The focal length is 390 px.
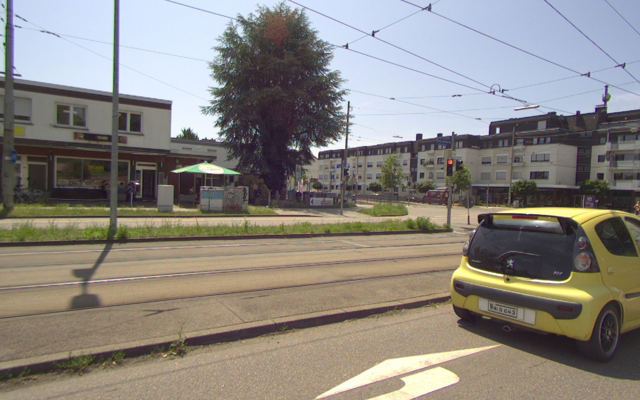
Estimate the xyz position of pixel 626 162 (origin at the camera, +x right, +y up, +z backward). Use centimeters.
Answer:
(4514, 533, -5966)

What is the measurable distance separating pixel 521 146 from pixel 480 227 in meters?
71.7

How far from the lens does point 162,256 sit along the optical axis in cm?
775

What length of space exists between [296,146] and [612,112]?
57.9 metres

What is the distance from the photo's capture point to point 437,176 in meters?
78.0

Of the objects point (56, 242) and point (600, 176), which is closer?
point (56, 242)

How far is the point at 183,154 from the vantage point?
29388 millimetres

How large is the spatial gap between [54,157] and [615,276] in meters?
33.8

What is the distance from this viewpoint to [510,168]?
2751 inches

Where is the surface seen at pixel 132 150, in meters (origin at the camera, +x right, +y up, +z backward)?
(-12.39, 3.17, -25.08)

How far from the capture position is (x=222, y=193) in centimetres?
2271

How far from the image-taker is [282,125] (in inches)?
1481

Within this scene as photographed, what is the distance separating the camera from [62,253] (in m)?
7.57

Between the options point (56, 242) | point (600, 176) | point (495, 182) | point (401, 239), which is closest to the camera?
point (56, 242)

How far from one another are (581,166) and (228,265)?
244ft

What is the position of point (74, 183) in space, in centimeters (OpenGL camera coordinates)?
(-1643, 110, -2515)

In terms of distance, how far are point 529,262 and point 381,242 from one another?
7.48 m

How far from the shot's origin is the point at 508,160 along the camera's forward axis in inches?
2478

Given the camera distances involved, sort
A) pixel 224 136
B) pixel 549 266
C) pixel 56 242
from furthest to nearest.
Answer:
pixel 224 136 > pixel 56 242 > pixel 549 266

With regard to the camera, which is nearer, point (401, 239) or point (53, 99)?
point (401, 239)

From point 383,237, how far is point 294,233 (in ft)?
9.39

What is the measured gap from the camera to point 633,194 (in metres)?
60.9

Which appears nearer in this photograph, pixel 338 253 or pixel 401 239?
pixel 338 253
